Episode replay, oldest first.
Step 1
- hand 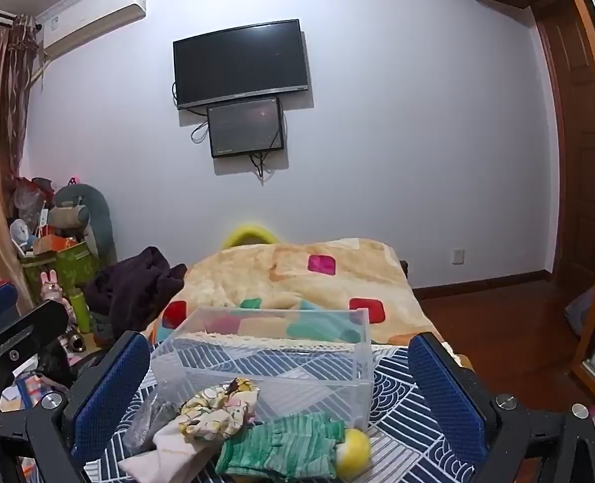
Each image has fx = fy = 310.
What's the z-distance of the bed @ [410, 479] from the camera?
205 mm.

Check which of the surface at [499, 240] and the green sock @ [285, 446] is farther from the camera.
The surface at [499, 240].

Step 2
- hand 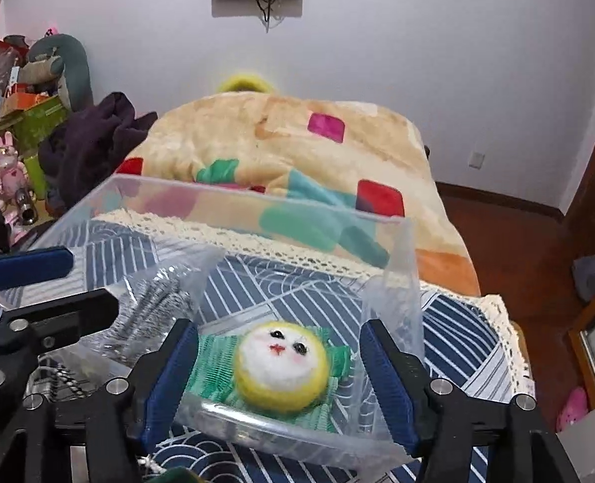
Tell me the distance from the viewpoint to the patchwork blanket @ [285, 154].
559 mm.

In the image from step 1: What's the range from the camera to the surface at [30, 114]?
1501 mm.

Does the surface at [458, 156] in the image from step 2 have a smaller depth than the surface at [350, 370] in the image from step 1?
No.

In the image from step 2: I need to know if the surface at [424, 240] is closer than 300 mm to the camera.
No.

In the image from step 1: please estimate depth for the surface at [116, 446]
245 mm.

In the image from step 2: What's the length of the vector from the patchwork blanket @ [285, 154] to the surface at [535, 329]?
1178 mm.

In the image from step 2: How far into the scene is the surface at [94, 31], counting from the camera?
1073 mm.

